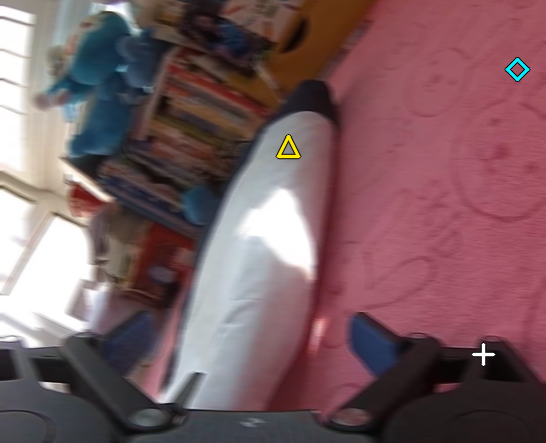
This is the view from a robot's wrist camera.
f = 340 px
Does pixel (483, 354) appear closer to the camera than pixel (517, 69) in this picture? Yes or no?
Yes
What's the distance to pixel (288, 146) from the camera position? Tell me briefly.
I'd say 30.5 cm.
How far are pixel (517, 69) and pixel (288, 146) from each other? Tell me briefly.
Straight line: 20.5 cm.
